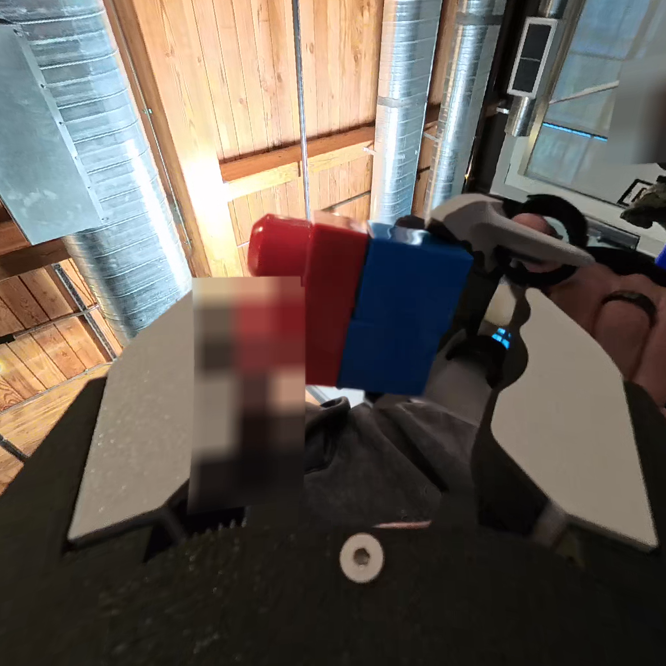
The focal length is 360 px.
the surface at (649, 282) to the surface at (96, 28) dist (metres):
1.81
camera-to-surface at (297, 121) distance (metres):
2.89
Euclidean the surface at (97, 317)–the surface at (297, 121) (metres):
2.12
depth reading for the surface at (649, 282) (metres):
0.17
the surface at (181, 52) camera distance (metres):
1.70
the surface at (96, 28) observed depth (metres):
1.28
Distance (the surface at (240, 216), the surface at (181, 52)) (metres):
1.39
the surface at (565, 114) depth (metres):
4.14
